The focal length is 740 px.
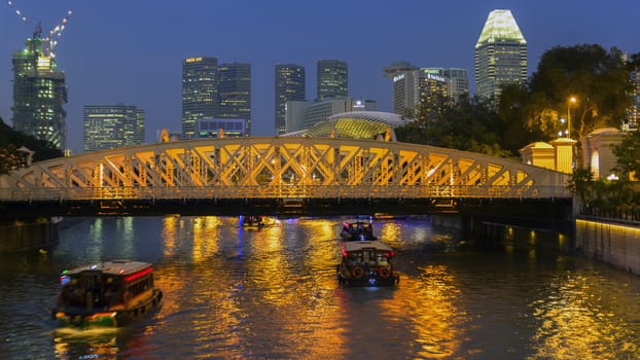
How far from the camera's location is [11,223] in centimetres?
7544

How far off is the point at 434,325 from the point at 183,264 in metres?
32.3

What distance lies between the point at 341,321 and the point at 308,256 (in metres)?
32.8

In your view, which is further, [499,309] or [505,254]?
[505,254]

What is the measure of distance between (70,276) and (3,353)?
685 centimetres

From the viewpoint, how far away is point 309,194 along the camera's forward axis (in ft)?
223

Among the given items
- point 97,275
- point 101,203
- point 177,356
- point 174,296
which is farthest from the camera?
point 101,203

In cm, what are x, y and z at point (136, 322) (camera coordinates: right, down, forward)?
(-958, 743, 3850)

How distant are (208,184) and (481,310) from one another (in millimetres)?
38149

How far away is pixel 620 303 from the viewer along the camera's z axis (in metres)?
42.8

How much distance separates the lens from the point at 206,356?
31.8 m

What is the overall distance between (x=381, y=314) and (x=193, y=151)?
3949 centimetres

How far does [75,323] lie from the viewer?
3700 centimetres

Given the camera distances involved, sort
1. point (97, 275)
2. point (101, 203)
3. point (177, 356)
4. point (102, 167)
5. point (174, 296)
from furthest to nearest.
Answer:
point (102, 167)
point (101, 203)
point (174, 296)
point (97, 275)
point (177, 356)

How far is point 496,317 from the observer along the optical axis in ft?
131

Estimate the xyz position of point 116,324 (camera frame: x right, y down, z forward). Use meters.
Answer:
(-10.21, 7.26, 37.09)

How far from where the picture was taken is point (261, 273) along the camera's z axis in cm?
5856

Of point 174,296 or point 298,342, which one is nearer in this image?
point 298,342

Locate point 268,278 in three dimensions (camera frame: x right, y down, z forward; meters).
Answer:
(-3.90, 7.37, 55.41)

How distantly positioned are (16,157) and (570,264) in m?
53.5

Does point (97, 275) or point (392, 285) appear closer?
point (97, 275)

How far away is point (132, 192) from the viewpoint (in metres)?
69.4

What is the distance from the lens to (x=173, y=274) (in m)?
57.9
